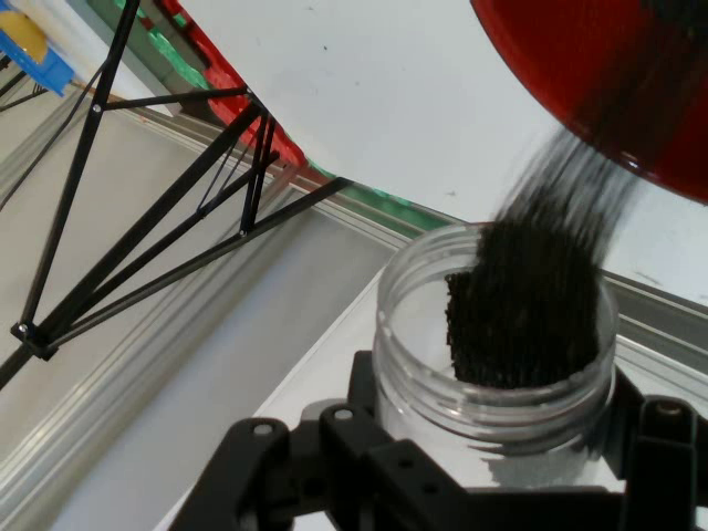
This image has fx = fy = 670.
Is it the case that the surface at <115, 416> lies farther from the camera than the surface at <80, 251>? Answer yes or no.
No
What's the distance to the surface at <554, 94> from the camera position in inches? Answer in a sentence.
That's 9.7 inches.
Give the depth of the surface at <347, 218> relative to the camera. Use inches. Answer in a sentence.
Its depth is about 39.6 inches.
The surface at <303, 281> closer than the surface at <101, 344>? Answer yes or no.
Yes
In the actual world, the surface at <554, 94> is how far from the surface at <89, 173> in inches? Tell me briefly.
approx 78.0 inches
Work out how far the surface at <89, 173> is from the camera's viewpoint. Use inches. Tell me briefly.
About 79.4 inches.
